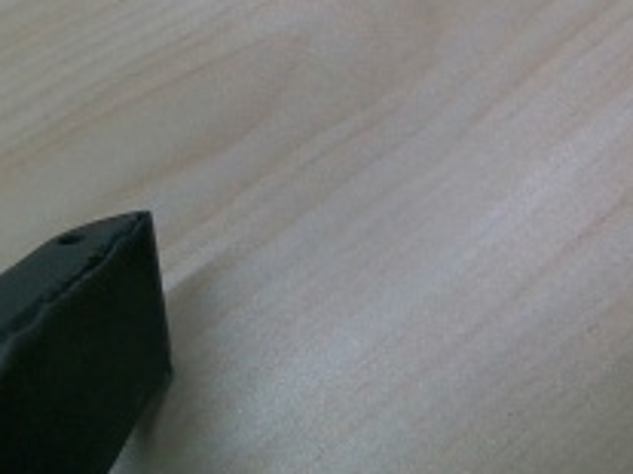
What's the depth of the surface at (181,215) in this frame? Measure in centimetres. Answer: Depth: 11.1 centimetres.
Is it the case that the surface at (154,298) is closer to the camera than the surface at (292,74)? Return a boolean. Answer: true
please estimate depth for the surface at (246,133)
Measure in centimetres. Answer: 11.6 centimetres.
